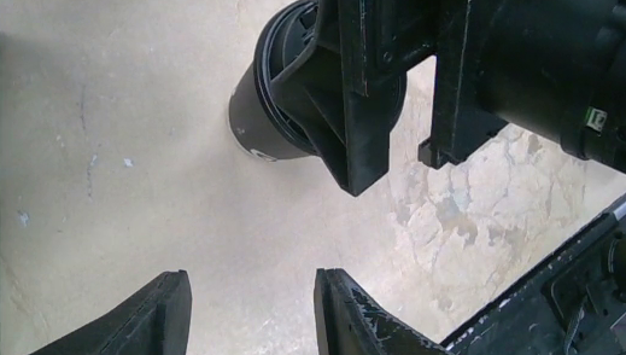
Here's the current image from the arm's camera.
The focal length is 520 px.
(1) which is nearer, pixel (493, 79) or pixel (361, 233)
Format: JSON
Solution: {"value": "pixel (493, 79)"}
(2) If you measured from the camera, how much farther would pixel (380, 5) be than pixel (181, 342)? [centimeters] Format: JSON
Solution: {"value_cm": 2.4}
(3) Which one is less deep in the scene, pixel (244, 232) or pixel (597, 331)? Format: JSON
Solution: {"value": "pixel (244, 232)"}
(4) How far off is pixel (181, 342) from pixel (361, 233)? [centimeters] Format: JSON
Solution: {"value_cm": 28.1}
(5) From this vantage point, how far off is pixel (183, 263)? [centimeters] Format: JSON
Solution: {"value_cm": 33.9}
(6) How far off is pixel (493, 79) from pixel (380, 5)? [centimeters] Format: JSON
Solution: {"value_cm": 4.9}
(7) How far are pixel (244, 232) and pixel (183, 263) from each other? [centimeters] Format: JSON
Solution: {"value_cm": 4.8}
